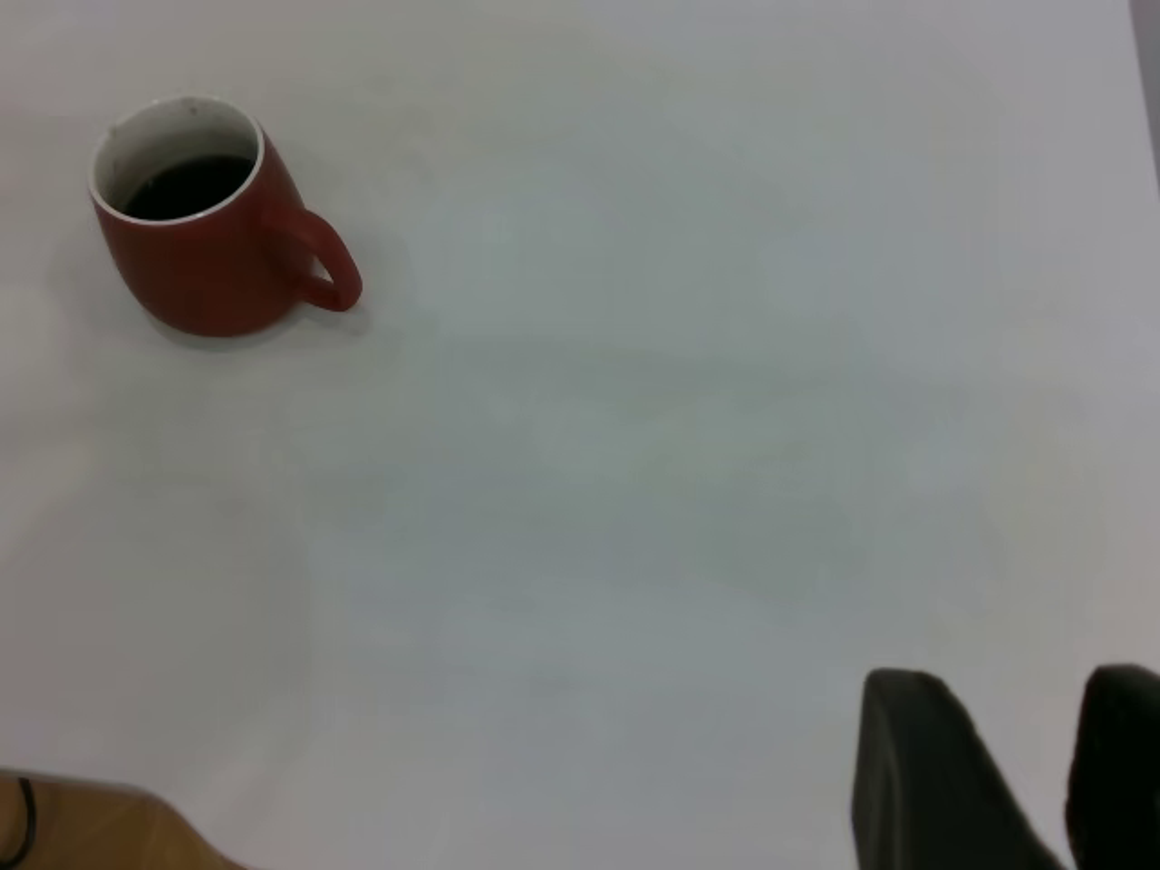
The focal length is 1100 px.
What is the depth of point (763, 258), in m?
0.603
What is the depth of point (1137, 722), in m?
0.115
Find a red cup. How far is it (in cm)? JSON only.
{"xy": [209, 272], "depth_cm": 52.0}
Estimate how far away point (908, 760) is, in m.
0.102
